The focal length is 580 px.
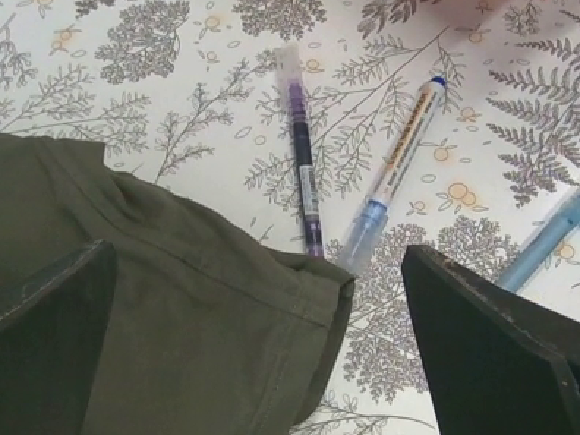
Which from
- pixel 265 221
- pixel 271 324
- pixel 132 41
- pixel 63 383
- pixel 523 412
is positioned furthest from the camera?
pixel 132 41

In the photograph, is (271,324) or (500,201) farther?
(500,201)

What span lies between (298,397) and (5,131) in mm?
234

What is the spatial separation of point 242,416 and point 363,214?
0.126m

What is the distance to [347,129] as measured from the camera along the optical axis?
0.346 meters

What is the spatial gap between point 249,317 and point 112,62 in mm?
191

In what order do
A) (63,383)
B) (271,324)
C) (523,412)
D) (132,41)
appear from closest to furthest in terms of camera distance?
(523,412) < (63,383) < (271,324) < (132,41)

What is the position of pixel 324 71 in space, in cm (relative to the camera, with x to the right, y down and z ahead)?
(2.1, -9.2, 35.8)

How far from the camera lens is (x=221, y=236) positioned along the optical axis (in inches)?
11.38

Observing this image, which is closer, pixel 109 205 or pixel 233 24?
pixel 109 205

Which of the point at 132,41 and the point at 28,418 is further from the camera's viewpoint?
the point at 132,41

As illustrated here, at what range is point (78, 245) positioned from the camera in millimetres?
285

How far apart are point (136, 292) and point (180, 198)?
5.3 centimetres

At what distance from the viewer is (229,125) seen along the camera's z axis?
1.128 feet

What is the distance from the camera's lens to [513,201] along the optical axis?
33.5cm

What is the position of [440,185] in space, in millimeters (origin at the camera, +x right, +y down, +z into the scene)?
(87, -19, 337)

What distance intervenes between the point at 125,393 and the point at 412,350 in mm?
146

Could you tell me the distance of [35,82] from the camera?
0.349 m

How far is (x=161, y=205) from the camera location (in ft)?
0.938

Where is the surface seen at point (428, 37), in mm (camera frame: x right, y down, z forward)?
(89, -116, 368)

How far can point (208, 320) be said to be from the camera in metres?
0.279

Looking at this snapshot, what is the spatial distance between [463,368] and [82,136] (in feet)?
0.947

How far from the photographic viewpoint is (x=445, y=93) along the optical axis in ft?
1.167
